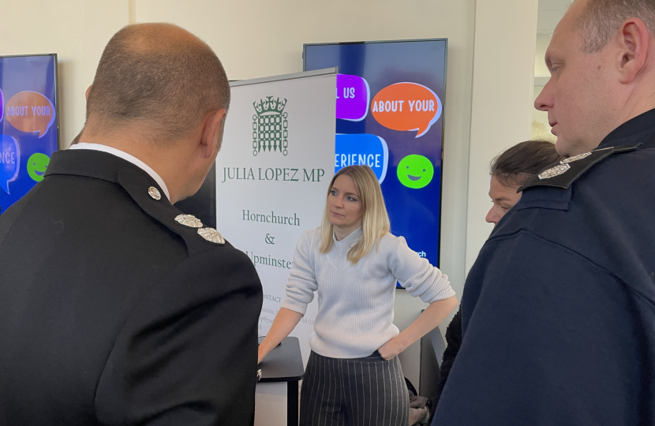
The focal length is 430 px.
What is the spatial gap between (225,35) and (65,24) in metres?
1.35

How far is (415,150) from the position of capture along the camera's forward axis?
292cm

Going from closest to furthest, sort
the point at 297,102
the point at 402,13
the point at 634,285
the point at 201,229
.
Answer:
the point at 634,285, the point at 201,229, the point at 297,102, the point at 402,13

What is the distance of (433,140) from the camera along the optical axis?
289 cm

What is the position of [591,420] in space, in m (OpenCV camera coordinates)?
(0.28, 0.22, 0.45)

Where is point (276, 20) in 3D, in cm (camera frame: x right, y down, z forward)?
(-37, -141, 315)

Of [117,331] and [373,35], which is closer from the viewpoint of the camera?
[117,331]

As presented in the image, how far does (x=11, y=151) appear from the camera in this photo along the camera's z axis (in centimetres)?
351

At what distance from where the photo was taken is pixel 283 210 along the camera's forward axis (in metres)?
2.33

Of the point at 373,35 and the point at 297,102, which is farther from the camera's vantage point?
the point at 373,35

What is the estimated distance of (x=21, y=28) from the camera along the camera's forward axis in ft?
11.6

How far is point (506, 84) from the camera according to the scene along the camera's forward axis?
280 centimetres

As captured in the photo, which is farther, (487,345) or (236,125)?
(236,125)

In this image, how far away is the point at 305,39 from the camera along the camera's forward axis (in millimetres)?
3115

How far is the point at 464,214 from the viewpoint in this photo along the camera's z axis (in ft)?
9.71

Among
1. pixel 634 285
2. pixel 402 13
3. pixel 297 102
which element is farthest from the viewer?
pixel 402 13

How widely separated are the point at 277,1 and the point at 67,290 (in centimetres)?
301

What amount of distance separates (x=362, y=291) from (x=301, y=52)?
199 centimetres

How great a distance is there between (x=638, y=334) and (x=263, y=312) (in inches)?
90.1

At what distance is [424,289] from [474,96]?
152 centimetres

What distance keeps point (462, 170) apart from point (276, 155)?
4.42 ft

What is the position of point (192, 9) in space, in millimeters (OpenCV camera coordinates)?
(-1022, -1549, 3279)

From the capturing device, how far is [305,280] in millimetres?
2018
